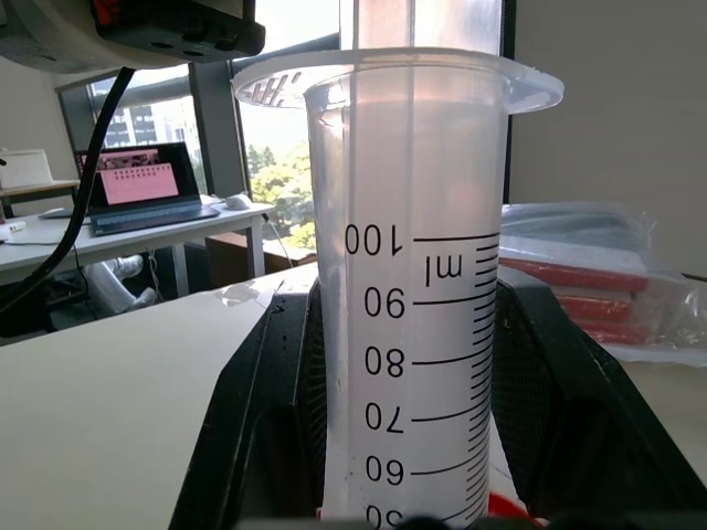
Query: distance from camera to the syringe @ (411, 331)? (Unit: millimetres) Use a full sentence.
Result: In this image, the depth of the syringe @ (411, 331) is roughly 71 mm.
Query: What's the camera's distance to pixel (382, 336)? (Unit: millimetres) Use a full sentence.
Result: In camera coordinates, pixel (382, 336) has a depth of 72 mm.
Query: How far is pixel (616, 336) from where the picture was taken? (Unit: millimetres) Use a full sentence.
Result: Pixel (616, 336) is at a depth of 339 mm.
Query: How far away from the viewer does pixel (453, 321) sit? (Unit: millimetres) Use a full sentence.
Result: The distance between the lens and pixel (453, 321) is 71 mm.
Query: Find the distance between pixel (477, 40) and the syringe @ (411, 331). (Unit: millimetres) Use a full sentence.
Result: distance from pixel (477, 40) to the syringe @ (411, 331) is roughly 49 mm
